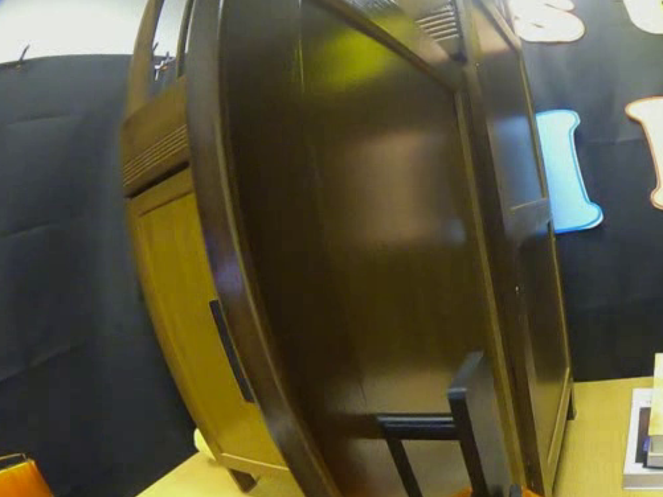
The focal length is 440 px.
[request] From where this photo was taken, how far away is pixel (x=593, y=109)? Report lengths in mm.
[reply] 769
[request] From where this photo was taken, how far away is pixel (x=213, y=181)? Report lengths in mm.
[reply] 103
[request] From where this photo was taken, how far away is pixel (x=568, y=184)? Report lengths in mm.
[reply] 787
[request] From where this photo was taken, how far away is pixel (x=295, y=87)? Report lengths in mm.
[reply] 124
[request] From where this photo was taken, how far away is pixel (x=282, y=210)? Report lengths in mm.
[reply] 117
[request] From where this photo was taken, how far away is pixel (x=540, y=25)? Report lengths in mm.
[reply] 815
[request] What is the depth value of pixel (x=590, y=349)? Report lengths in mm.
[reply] 770
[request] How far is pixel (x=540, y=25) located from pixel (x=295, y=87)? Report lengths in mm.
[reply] 1008
